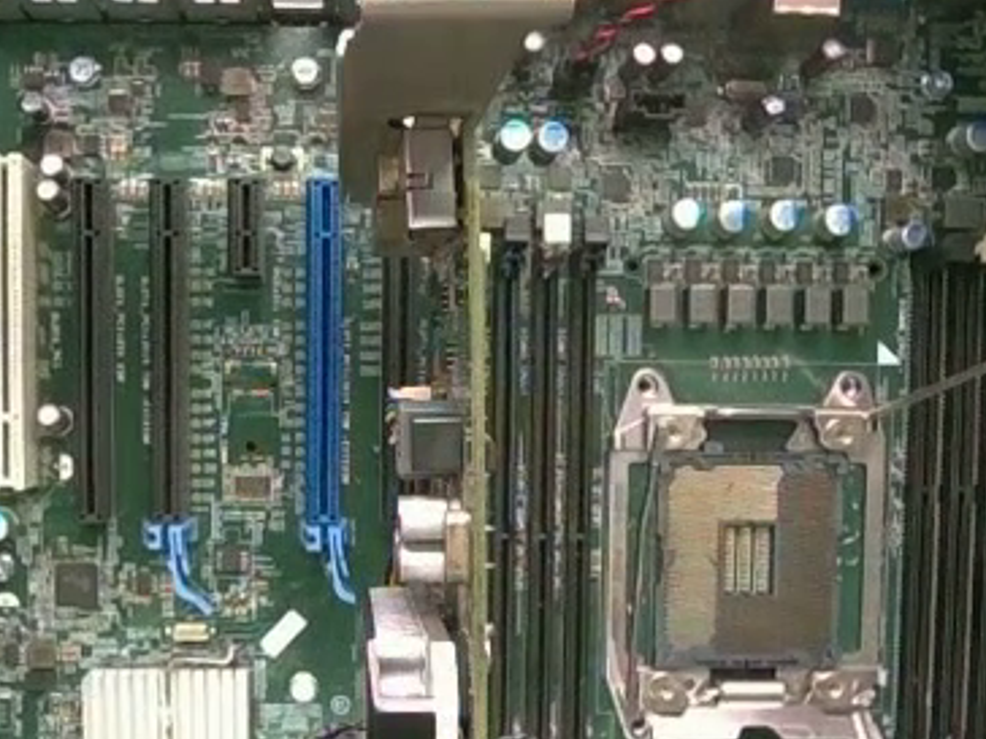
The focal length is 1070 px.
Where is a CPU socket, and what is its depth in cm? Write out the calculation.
Location: (743, 507)
Edge pixels: (742, 733), (746, 405)
Size in pixels = sqrt((746 - 742)^2 + (733 - 405)^2) = 328 px
Real size: about 8.8 cm
Distance from the camera = focal length * real size / size in pixels = 1070 * 8.8 / 328 = 28.7 cm
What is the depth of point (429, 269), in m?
0.282
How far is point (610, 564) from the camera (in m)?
0.290
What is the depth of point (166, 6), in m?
0.270
